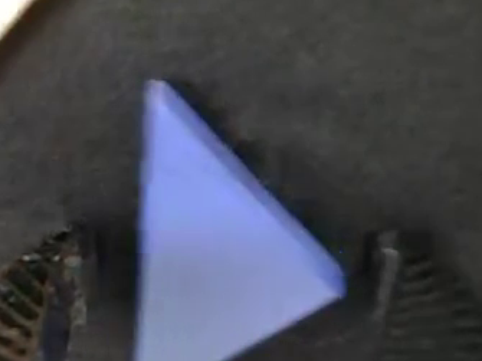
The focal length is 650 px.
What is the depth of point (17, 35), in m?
0.096
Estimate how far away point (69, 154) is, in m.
0.106
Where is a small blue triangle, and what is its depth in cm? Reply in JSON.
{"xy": [233, 272], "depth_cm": 10.7}
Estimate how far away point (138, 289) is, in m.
0.119
